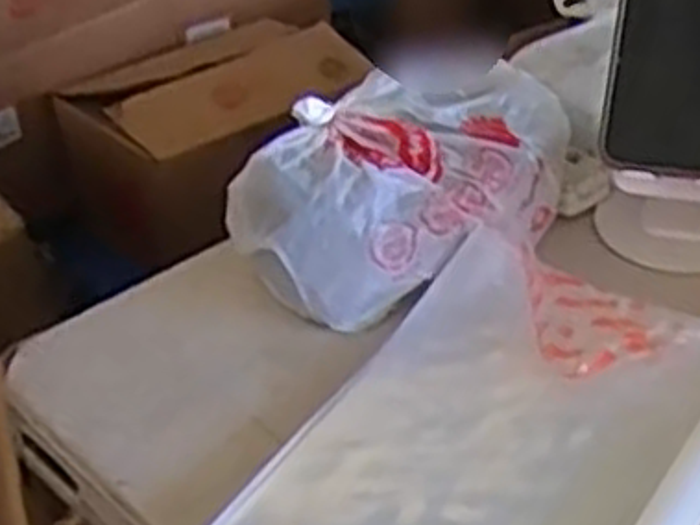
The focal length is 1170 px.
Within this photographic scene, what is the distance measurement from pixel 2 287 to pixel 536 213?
93.4 cm

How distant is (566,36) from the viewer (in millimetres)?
771

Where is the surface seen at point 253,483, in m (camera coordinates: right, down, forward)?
(-0.042, 0.098, 0.517)

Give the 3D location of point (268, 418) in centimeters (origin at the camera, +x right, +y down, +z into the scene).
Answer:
(-3.8, 7.4, 55.8)

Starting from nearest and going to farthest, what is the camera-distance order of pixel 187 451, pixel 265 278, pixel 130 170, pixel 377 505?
1. pixel 377 505
2. pixel 187 451
3. pixel 265 278
4. pixel 130 170

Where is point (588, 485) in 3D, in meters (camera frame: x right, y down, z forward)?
(0.102, 0.095, 0.488)

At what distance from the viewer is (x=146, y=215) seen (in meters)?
1.85

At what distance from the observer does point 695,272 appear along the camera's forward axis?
639 millimetres

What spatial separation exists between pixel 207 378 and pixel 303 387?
5.2 centimetres

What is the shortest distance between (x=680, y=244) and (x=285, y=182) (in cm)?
23.1

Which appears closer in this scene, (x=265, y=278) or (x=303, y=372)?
(x=303, y=372)

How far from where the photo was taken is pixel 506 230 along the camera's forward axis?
62.3 centimetres

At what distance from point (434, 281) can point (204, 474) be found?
163mm

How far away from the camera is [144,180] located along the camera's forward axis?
1.82 metres

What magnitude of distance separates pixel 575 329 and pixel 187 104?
1122 mm

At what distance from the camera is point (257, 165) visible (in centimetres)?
61.7

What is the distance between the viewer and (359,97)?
669mm

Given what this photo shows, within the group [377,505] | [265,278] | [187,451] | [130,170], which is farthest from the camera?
[130,170]

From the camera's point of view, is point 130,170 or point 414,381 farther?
point 130,170

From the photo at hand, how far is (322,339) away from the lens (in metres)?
0.60

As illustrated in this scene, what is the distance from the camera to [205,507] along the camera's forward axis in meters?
0.51

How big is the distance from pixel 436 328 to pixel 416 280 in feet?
0.11
